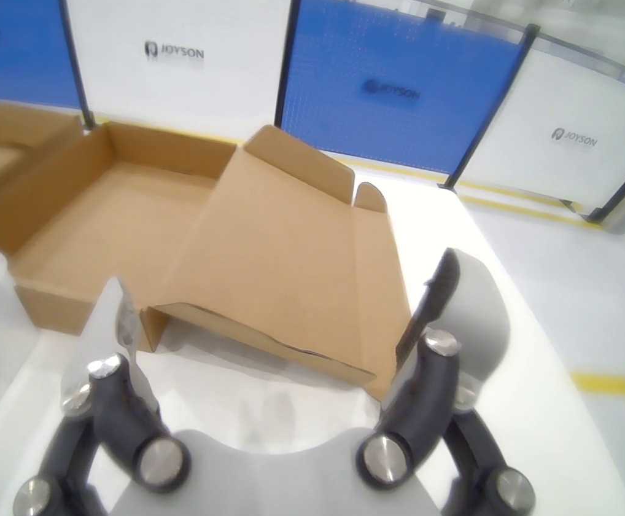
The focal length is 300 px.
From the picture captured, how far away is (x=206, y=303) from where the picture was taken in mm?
250

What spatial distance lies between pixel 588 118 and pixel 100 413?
11.134 feet

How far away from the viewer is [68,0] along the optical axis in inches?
65.43

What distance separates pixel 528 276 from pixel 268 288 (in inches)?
91.60

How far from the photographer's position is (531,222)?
2.642 m

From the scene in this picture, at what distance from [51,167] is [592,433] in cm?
69.0

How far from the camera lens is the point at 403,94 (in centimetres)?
217.2

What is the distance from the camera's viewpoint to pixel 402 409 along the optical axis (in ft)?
0.245

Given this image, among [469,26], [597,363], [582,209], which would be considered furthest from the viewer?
[582,209]

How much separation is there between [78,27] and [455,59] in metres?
2.575

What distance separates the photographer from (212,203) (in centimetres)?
33.3

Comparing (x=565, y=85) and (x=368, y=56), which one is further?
(x=565, y=85)

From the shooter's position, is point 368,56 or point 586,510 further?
point 368,56

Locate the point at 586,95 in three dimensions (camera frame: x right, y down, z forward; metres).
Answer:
(2.062, -1.218, 2.249)

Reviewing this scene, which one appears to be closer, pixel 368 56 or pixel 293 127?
pixel 368 56

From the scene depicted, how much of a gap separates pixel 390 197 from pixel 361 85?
1902 mm

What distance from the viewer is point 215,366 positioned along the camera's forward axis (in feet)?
0.877

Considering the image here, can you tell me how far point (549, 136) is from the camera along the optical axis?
2477mm

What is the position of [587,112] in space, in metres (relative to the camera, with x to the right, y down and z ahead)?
(2.140, -1.126, 2.337)

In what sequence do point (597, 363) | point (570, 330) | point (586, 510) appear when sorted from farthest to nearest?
point (570, 330)
point (597, 363)
point (586, 510)

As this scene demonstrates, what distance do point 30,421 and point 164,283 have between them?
148 mm

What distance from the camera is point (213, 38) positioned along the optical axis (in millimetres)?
1872

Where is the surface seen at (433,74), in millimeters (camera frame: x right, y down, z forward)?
(834, -1270, 2097)
